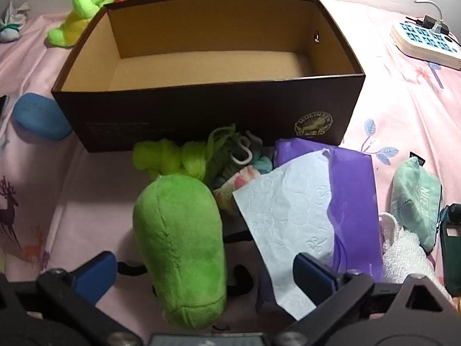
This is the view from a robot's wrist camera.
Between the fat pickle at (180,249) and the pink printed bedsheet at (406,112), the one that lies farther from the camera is the pink printed bedsheet.
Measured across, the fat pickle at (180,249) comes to 6.8 cm.
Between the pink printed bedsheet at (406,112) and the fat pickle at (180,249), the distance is 37.4 cm.
